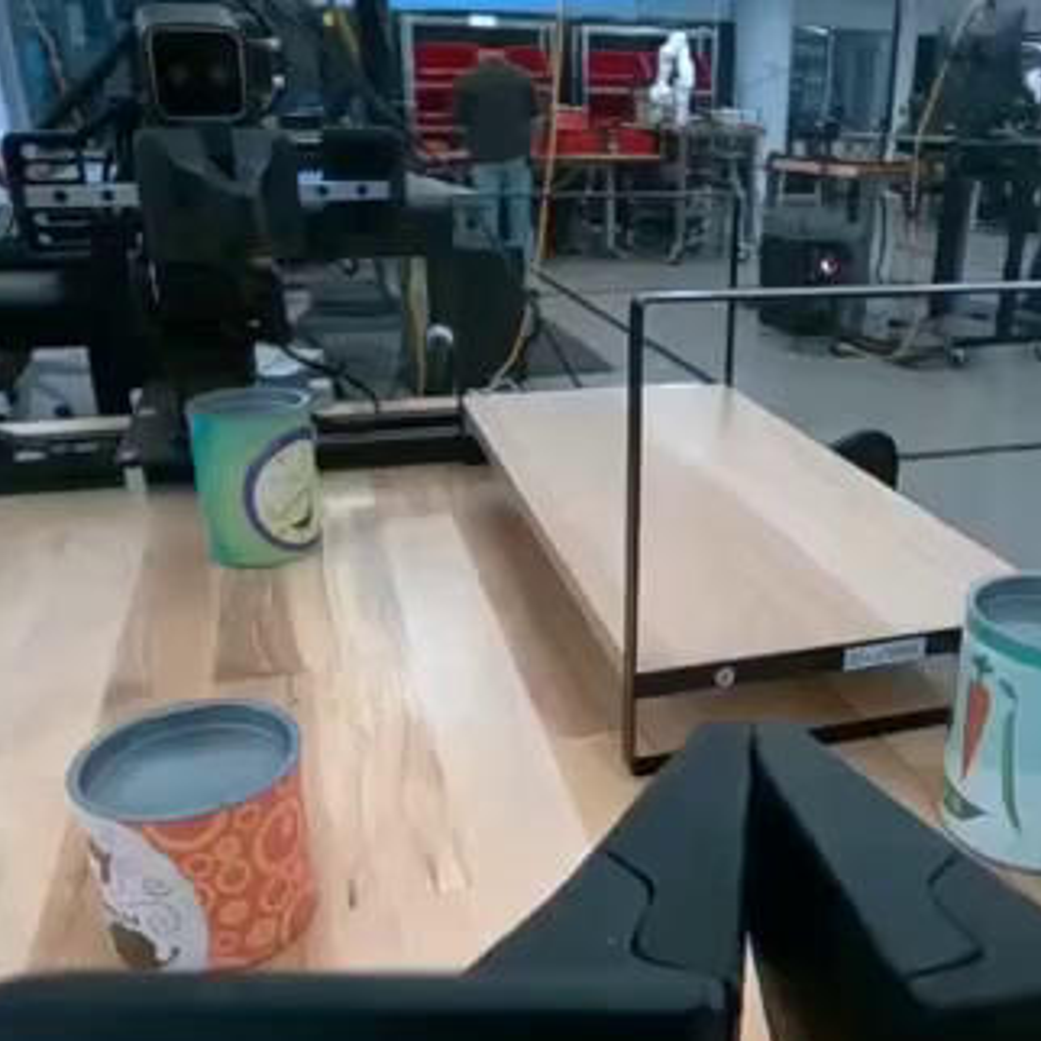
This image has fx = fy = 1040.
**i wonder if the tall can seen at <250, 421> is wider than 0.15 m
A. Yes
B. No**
B

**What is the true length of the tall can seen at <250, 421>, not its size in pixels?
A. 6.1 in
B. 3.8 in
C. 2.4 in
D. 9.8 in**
B

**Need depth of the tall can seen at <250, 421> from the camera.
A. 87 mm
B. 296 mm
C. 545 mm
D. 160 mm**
C

